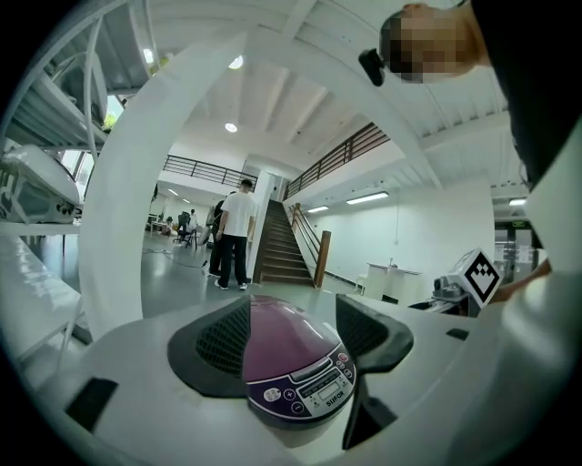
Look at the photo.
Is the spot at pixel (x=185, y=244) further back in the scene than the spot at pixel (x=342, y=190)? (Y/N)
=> Y
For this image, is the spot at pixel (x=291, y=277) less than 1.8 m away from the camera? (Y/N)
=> N
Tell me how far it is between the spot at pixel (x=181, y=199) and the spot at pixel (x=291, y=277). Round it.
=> 6.3 m
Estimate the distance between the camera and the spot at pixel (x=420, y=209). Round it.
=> 2.2 m
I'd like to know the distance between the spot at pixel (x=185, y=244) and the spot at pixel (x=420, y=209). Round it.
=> 6.7 m
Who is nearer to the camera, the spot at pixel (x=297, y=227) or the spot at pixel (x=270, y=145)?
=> the spot at pixel (x=297, y=227)
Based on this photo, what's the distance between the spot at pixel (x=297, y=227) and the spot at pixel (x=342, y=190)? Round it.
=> 2.1 m
